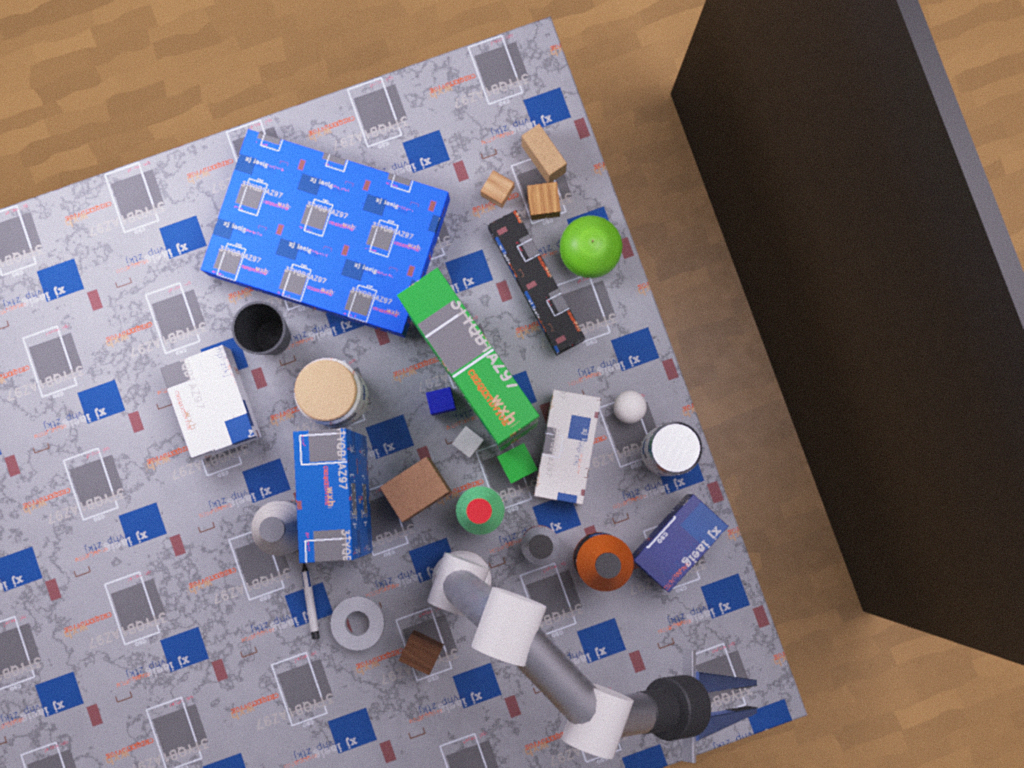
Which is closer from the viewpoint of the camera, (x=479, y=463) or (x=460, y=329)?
(x=460, y=329)

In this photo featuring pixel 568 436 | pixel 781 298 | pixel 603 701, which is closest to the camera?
pixel 603 701

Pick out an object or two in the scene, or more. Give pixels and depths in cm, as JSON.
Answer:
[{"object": "jar", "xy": [331, 393], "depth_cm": 179.5}]

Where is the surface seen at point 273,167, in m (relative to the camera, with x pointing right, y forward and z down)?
(-0.310, 1.888, -0.281)

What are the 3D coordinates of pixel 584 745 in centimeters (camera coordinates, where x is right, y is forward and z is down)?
(7.4, 148.6, 37.0)

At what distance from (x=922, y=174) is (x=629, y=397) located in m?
0.51

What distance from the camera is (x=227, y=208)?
6.181ft

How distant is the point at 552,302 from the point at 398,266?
0.20 m

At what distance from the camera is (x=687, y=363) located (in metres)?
2.64

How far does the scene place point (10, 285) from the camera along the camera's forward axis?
1.93 metres

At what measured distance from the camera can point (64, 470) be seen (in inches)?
75.25

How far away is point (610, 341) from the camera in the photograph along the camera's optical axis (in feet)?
6.30

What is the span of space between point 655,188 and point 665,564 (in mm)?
1032

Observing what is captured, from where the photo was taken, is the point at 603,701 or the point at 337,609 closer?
the point at 603,701

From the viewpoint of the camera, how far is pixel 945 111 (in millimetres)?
1418

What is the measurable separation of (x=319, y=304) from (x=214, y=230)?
6.60 inches

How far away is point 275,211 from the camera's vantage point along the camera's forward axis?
188.3 cm

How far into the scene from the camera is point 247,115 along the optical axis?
8.801ft
